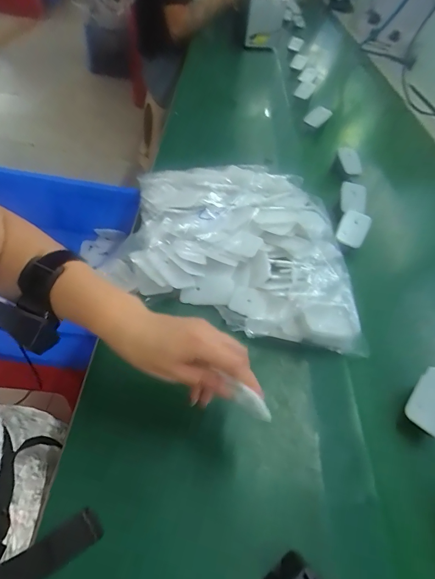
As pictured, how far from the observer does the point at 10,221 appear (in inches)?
13.57

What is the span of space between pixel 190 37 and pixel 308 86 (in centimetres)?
38.5

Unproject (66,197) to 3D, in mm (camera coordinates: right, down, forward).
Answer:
(-346, -211, 798)

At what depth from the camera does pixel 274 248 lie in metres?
0.495

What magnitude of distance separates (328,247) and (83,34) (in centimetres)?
244.3

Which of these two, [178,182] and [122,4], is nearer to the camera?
[178,182]

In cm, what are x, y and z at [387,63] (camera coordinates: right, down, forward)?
(52.4, -69.9, 107.3)

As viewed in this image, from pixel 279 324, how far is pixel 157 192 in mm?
276

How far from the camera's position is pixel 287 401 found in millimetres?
384

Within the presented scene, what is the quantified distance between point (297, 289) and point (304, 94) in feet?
2.197

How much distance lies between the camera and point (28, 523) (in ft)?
0.973

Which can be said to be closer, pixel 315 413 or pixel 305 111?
pixel 315 413

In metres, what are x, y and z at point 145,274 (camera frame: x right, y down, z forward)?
(-0.092, -0.018, 0.442)

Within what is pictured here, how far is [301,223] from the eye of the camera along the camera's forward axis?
0.496 metres

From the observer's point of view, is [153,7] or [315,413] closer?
[315,413]

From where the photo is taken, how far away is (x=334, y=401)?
1.229ft

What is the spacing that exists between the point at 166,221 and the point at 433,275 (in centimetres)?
87.3

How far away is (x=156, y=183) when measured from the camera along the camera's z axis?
54.1 cm

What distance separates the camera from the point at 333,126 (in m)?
0.823

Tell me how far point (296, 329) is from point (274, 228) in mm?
160

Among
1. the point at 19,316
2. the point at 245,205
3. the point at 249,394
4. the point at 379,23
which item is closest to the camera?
the point at 249,394

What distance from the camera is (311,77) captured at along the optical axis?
0.952m

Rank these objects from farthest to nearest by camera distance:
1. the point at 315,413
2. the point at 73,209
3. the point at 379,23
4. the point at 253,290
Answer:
the point at 379,23 → the point at 73,209 → the point at 253,290 → the point at 315,413
